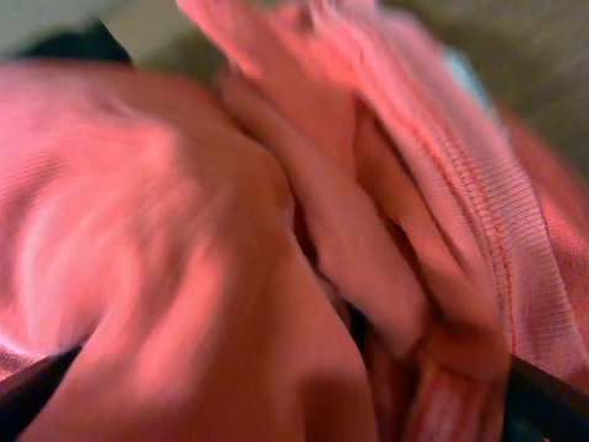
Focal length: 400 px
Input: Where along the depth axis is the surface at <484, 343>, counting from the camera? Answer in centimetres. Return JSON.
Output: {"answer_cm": 9.3}
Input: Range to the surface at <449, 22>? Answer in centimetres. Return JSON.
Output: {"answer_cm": 17.9}
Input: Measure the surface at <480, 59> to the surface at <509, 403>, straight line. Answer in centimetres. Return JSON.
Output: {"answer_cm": 14.5}
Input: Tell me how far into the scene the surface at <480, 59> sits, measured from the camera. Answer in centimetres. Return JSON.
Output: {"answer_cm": 17.2}
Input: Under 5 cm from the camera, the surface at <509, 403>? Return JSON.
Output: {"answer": false}
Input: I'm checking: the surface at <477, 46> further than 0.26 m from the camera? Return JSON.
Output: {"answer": false}
